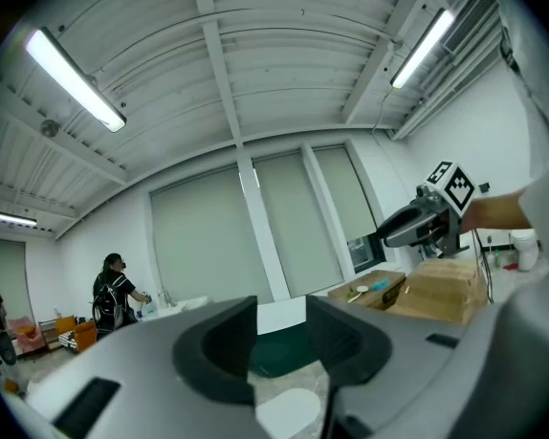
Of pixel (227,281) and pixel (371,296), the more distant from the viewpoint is pixel (227,281).
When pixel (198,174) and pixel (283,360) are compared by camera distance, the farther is pixel (198,174).
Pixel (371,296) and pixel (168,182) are 10 feet apart.
